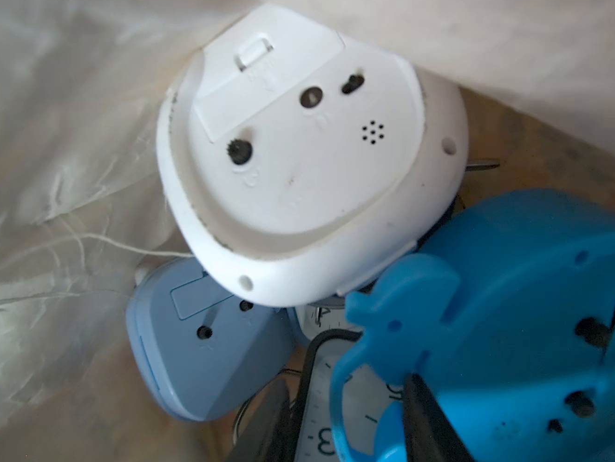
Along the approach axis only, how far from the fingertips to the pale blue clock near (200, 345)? 0.065 meters
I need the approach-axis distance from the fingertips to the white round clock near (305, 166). 0.028 meters
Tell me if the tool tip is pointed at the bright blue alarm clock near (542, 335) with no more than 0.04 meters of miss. No
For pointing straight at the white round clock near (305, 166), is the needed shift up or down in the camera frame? Up
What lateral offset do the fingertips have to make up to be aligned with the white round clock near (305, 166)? Left: 0.011 meters
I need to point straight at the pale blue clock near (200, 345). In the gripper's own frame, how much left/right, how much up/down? Left: 0.079 meters / down: 0.047 meters
